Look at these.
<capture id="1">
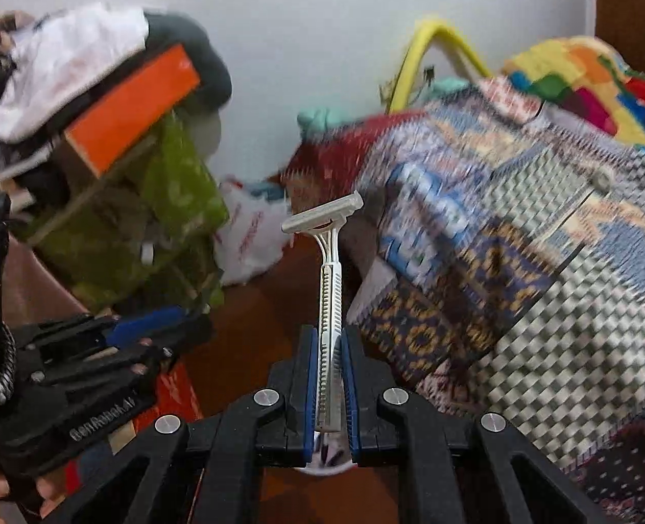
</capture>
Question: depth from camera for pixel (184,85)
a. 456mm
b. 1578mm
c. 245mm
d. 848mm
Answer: a. 456mm

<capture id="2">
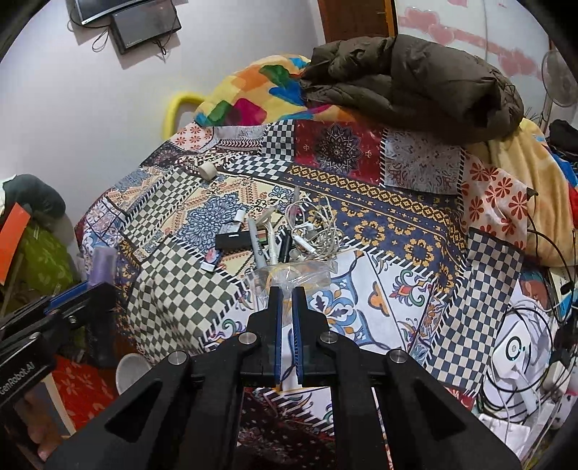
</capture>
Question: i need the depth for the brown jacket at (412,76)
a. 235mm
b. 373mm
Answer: a. 235mm

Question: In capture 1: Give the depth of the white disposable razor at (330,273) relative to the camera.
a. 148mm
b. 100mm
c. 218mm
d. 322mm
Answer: a. 148mm

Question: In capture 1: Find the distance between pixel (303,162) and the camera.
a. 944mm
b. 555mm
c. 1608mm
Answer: b. 555mm

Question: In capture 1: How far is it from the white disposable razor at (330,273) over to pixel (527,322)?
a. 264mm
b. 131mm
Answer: a. 264mm

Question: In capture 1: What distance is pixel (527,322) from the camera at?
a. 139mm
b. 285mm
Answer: b. 285mm

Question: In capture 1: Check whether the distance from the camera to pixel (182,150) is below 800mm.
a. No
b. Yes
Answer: b. Yes

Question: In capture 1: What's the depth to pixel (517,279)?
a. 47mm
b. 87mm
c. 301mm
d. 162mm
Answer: c. 301mm

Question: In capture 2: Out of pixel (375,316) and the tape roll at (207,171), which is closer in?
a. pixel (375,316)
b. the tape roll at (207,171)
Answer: a. pixel (375,316)

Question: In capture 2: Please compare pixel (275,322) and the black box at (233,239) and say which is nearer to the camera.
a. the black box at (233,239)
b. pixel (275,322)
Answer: b. pixel (275,322)

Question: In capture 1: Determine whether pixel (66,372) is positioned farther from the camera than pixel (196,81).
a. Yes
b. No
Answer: b. No

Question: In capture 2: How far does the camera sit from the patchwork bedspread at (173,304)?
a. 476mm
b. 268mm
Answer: b. 268mm

